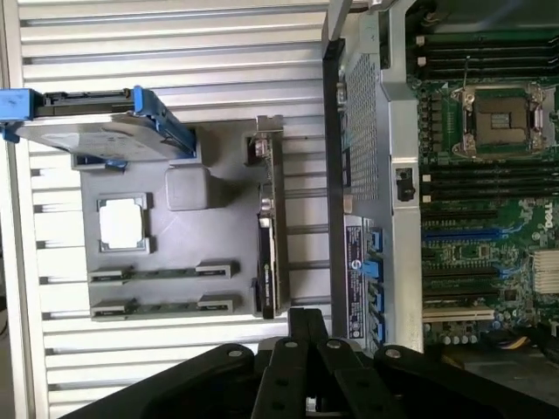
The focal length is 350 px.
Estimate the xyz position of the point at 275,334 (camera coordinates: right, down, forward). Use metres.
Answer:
(-0.004, 0.134, 0.379)

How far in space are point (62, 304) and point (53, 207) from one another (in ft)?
0.354

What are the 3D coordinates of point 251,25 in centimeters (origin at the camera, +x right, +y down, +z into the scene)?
(-3.0, -20.5, 37.2)

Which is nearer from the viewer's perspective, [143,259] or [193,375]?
[193,375]

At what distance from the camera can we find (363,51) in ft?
0.715

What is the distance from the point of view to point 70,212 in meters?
0.375

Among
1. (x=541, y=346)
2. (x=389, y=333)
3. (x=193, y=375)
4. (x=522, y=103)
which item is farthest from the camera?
(x=522, y=103)

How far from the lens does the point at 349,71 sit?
0.987 ft

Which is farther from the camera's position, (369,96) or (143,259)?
(143,259)

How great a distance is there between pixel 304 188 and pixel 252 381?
0.291m

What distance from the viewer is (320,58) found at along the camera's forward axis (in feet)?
1.218

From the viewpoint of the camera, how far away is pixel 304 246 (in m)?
0.379

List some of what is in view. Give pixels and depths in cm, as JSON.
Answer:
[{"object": "grey holder", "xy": [229, 217], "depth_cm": 36.6}]

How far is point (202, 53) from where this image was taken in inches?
14.72

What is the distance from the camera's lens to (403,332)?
206 mm

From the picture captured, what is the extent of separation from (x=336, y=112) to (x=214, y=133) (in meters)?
0.130

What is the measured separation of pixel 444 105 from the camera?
13.86 inches

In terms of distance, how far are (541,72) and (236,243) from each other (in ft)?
1.188
